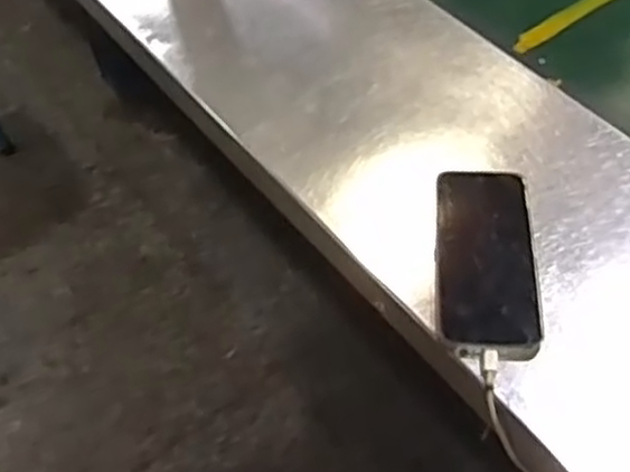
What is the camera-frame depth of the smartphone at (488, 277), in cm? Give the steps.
Opposite edges: (501, 172), (500, 359)
True size parallel to the image plane ≈ 14.6 cm
Apparent size = √((501 − 500)² + (359 − 172)²) = 187 px
Focal length ≈ 810 px
Depth = focal length × true size ÷ apparent size = 810 × 14.6 ÷ 187 = 63.2 cm
